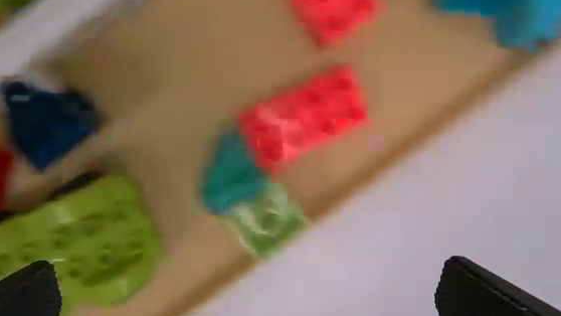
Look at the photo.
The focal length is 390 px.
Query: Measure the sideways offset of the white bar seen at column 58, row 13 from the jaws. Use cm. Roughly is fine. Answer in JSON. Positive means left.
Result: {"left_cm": 8}
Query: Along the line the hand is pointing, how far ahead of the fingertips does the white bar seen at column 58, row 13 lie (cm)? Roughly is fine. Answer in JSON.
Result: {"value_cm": 9}
